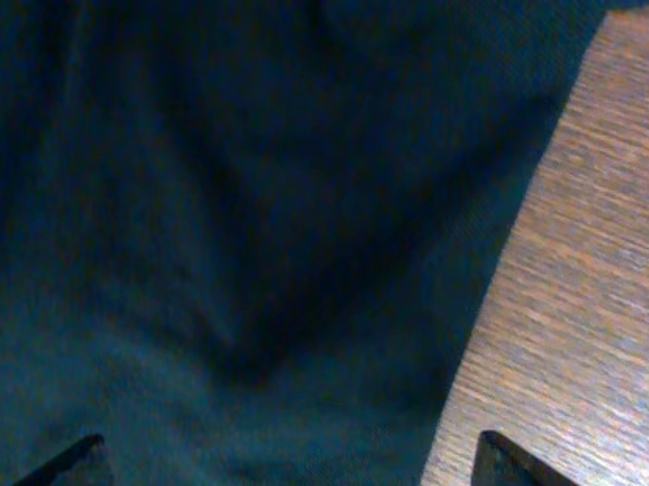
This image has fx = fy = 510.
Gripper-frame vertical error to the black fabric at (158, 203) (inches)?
up by 1.3
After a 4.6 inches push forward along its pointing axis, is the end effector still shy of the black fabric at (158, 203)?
no
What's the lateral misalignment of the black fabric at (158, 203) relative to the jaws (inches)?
left by 1.3
